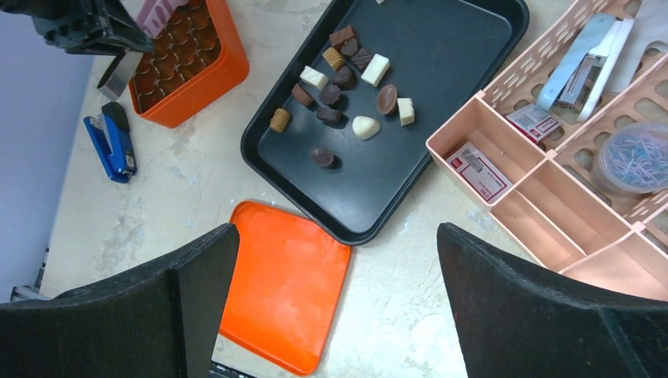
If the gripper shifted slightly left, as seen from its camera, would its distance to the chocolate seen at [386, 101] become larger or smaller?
larger
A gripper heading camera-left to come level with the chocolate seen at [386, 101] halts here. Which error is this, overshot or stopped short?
overshot
